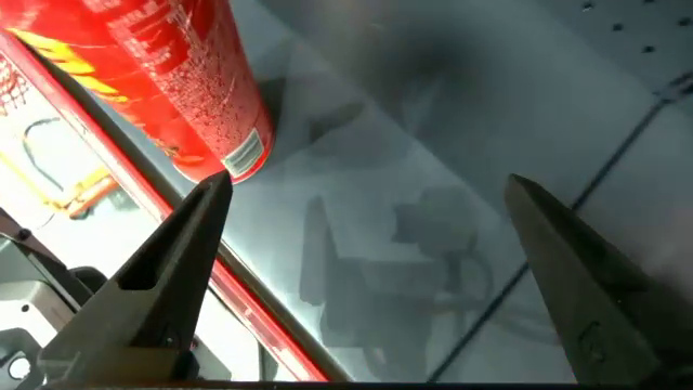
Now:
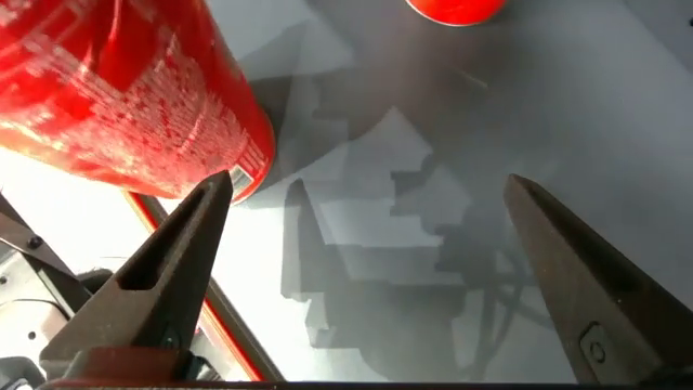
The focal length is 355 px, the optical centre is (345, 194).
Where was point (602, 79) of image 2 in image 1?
[504, 30]
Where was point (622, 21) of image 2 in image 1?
out of view
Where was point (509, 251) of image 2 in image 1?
[443, 165]
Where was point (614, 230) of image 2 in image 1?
[527, 141]
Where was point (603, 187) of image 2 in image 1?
[514, 110]
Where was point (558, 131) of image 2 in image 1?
[472, 71]
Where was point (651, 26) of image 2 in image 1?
out of view
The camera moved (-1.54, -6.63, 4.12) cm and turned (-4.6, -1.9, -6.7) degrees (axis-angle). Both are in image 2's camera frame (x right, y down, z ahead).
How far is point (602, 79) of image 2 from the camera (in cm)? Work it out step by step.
Same point in image 1: (504, 30)
Lens distortion: small
Corrected for the turn = (504, 30) rotated by (4.6, 1.9, 6.7) degrees = (546, 13)
Disparity in y = 13 - 79 = -66 px
Pixels from centre = 13 - 194 = -181 px
Depth = (focal length · move down - pixels from centre · move ahead) / disparity = (355 · (-6.63) - (-181) · 4.12) / (-66) = (-2353.65 - (-745.72)) / (-66) = -1607.93 / (-66) = 24.4 cm
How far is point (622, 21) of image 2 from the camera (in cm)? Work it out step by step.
Same point in image 1: out of view, so can't triangulate
Estimated depth ≈ 24.0 cm
